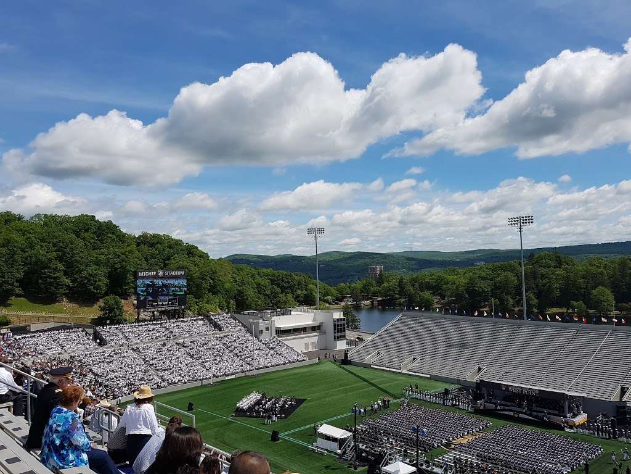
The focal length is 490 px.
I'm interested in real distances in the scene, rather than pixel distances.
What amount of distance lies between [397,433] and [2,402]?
2116cm

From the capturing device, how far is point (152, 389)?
35312 mm

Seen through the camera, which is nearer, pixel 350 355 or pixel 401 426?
pixel 401 426

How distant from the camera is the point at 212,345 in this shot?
46.0m

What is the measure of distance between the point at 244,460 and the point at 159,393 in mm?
35203

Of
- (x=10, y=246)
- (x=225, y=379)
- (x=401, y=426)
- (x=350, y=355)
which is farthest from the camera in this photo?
(x=10, y=246)

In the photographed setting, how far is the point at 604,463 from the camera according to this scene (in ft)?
75.9

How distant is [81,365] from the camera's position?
36312 mm

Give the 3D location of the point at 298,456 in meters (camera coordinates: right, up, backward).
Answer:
(-0.84, -10.91, -24.19)

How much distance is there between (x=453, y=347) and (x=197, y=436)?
43.9 meters

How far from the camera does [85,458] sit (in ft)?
18.3

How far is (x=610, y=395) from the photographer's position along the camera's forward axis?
32000mm

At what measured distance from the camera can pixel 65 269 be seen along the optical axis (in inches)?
2653

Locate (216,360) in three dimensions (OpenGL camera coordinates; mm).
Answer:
(-8748, -10928, -42969)

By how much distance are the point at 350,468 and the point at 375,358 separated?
83.3 ft

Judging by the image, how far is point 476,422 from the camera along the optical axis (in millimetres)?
28578

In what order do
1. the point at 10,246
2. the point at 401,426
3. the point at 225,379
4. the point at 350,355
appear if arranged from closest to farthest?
the point at 401,426 → the point at 225,379 → the point at 350,355 → the point at 10,246

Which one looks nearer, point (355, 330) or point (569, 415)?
point (569, 415)

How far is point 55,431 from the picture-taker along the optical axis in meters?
5.45

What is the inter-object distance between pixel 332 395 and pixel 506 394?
12244mm

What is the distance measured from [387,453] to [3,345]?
29.3 m

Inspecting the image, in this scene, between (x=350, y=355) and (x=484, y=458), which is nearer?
(x=484, y=458)

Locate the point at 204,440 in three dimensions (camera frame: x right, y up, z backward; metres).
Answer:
(-5.90, -10.83, -25.91)
